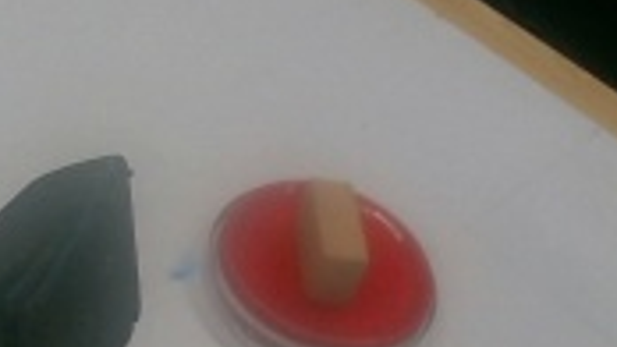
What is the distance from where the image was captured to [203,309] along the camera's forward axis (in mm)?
250

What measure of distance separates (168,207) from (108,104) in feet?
0.20

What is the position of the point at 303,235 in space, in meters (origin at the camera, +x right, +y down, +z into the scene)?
(-0.001, 0.020, 0.253)

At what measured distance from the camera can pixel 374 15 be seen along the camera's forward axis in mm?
446

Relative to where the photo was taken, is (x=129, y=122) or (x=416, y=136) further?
(x=416, y=136)

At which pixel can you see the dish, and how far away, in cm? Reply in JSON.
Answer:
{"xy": [260, 263], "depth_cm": 25.3}

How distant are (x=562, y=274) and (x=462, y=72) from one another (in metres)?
0.15

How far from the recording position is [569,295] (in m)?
0.31

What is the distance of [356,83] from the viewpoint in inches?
15.08

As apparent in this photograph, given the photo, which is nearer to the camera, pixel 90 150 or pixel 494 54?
pixel 90 150

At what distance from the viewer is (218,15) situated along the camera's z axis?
1.284ft

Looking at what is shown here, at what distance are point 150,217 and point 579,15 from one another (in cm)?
179.7

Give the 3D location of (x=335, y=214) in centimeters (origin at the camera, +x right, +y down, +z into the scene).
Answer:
(0.9, 1.3, 24.7)

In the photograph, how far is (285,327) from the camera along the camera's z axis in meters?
0.24

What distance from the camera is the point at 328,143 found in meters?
0.34

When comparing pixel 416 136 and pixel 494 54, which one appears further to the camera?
pixel 494 54

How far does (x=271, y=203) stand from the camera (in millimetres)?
277

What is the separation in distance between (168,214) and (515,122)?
0.21 m
